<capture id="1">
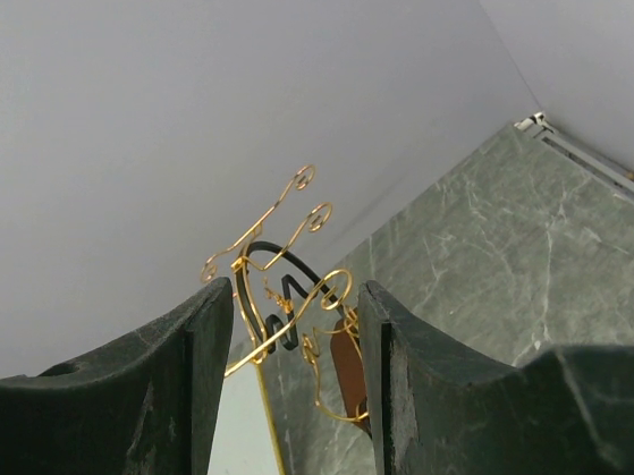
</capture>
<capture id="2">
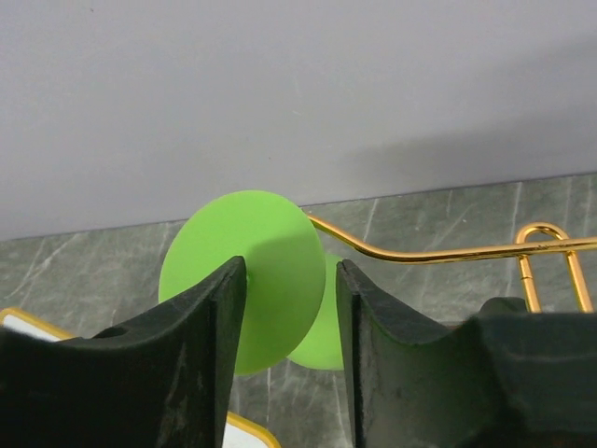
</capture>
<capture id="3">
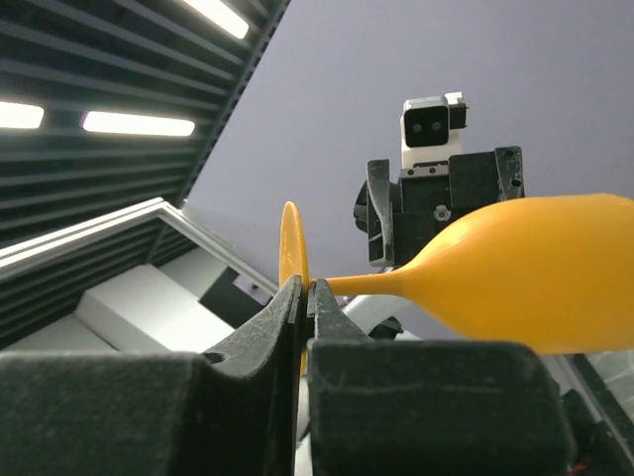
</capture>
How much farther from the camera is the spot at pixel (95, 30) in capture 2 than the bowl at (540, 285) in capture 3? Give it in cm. 7.7
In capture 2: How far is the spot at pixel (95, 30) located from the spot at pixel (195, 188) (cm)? 20.9
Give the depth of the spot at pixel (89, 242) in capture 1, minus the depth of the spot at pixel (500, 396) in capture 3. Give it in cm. 75.1
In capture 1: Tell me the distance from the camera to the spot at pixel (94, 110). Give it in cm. 65.5
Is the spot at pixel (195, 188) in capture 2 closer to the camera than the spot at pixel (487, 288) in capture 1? yes
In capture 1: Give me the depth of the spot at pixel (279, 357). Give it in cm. 85.8
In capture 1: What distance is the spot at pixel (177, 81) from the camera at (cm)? 65.4
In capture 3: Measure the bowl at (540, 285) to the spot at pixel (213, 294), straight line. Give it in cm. 110.6
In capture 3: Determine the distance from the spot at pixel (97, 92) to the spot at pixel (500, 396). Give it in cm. 257.7
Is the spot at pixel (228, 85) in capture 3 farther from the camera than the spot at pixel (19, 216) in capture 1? yes
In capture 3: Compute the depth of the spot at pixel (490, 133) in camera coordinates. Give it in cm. 77.2
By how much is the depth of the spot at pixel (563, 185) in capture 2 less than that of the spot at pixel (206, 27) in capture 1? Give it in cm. 24.7
